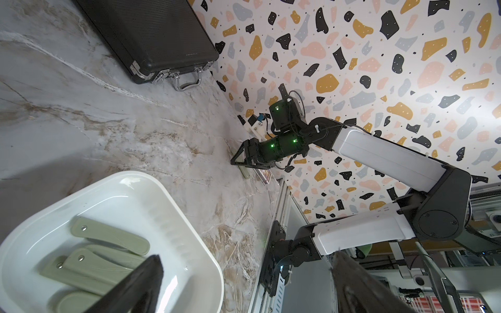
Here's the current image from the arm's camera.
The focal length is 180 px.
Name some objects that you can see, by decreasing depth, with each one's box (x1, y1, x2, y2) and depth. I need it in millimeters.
1. black hard case: [75, 0, 219, 84]; 339 mm
2. white plastic tray: [0, 171, 224, 313]; 282 mm

